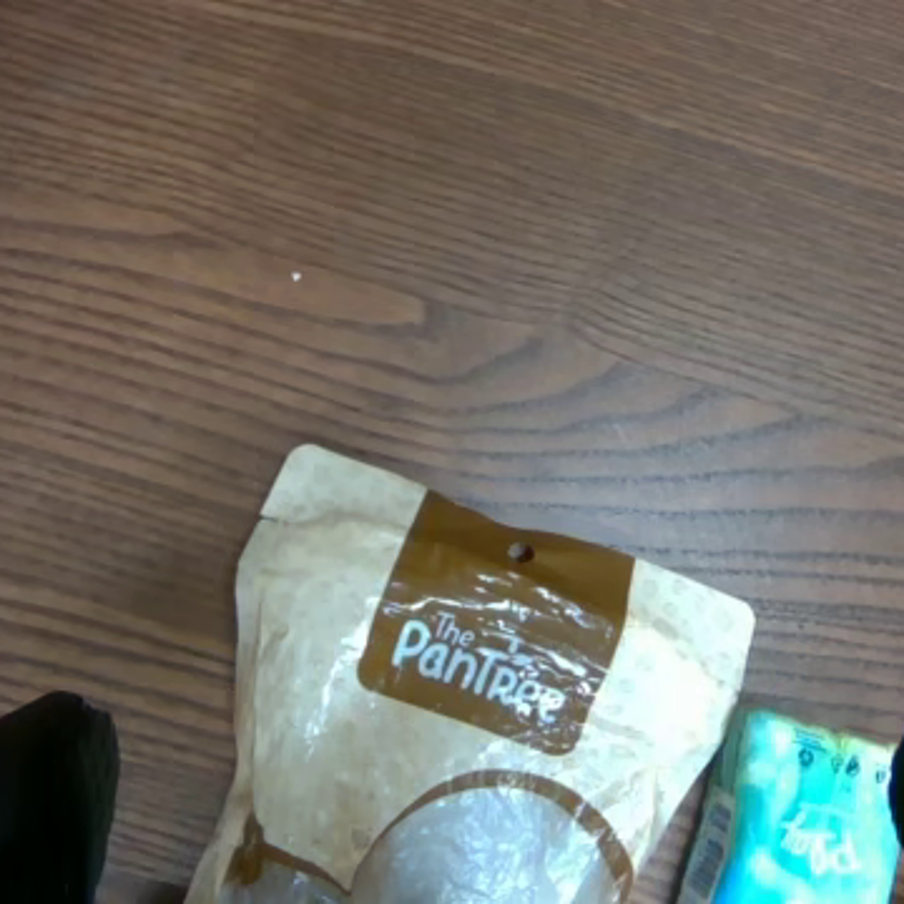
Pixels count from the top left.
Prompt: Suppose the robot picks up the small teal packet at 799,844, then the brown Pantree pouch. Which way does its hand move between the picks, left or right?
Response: left

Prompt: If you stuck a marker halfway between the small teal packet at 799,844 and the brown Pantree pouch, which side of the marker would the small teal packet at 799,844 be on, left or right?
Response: right

